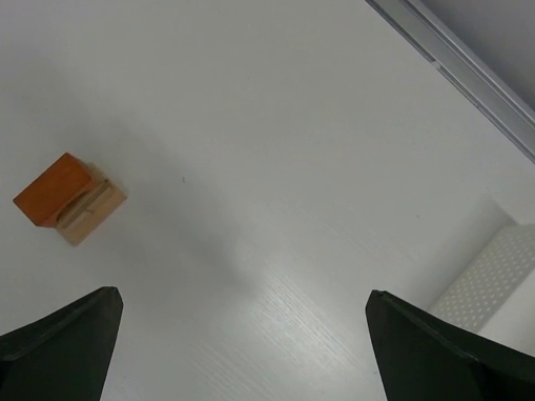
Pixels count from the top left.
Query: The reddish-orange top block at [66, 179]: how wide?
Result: 0.032 metres
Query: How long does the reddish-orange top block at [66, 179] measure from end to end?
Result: 0.061 metres
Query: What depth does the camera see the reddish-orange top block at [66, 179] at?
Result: 0.336 metres
